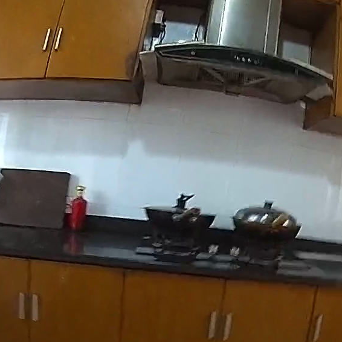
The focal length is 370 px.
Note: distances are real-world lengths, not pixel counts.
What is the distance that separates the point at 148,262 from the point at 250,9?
1260 millimetres

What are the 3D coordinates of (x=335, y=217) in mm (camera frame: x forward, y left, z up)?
(1898, -904, -231)

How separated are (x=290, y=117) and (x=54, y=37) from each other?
127.0cm

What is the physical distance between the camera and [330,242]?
187.5 centimetres

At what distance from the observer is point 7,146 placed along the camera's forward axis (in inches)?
75.88

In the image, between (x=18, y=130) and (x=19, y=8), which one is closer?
(x=19, y=8)

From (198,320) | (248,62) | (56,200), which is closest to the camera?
(198,320)

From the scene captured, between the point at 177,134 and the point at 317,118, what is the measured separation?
712 millimetres

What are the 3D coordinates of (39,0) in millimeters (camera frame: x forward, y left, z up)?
(1606, 653, 858)

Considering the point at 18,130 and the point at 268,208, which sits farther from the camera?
the point at 18,130

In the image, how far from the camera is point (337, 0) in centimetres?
162.8

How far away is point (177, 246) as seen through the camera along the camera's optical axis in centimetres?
155.8

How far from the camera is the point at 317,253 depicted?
186.2 cm

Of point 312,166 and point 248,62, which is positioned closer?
point 248,62

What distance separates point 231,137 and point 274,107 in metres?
0.298

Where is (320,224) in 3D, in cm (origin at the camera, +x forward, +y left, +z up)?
(189.3, -81.1, -27.3)

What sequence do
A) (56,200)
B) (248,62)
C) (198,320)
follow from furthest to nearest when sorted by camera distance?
(56,200) → (248,62) → (198,320)

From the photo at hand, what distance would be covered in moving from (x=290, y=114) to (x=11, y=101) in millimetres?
1538

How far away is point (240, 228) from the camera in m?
1.577

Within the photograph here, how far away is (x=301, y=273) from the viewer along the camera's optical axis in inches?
53.78

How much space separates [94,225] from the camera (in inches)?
72.99

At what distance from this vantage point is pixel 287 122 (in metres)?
1.942

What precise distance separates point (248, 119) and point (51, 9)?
116.0 centimetres
